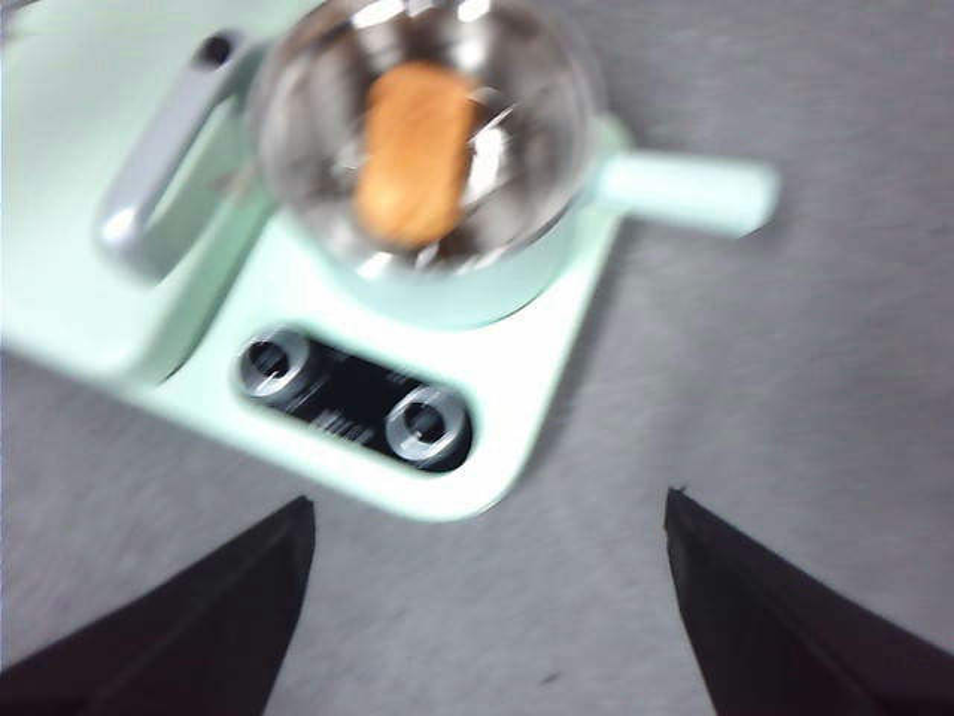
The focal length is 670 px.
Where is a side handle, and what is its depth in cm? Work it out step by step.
Pixel: (206, 81)
Endpoints: (130, 269), (204, 40)
Apparent size = √((204 − 130)² + (269 − 40)²) = 241 px
Real size ≈ 11.7 cm
Distance = focal length × real size / apparent size = 670 × 11.7 / 241 = 32.5 cm
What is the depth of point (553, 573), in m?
0.380
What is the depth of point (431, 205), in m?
0.299
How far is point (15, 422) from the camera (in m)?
0.410
